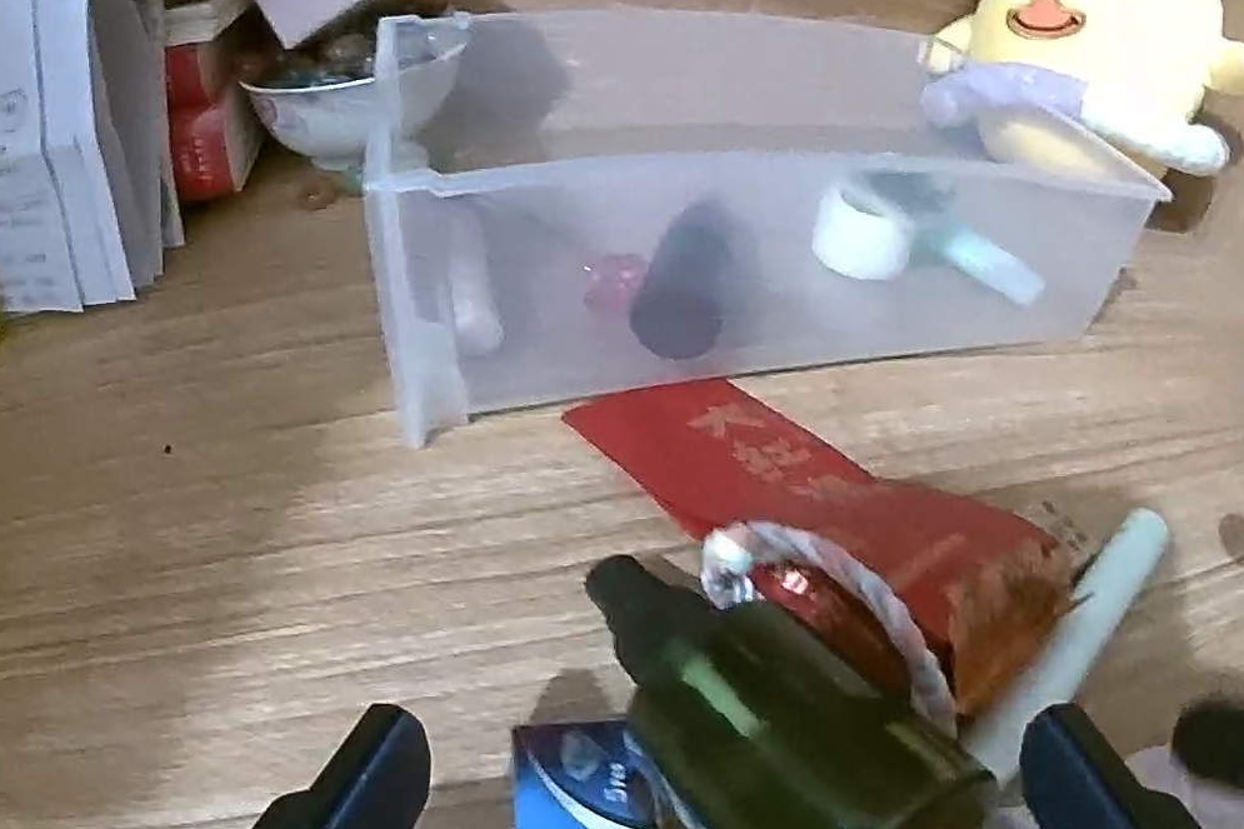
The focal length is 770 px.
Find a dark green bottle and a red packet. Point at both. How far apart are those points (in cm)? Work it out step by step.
Dark green bottle: at (813, 784), depth ≈ 10.1 cm
Red packet: at (987, 580), depth ≈ 14.4 cm
Difference across the image ≈ 4.6 cm
Depth difference = 14.4 - 10.1 = 4.3 cm
Straight-line distance = sqrt(difference across the image^2 + depth difference^2) = sqrt(4.6^2 + 4.3^2) = 6.3 cm
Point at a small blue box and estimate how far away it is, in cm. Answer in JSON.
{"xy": [584, 784], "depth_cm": 13.6}
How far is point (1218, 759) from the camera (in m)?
0.11
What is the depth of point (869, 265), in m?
0.21
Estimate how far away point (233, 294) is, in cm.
23.1
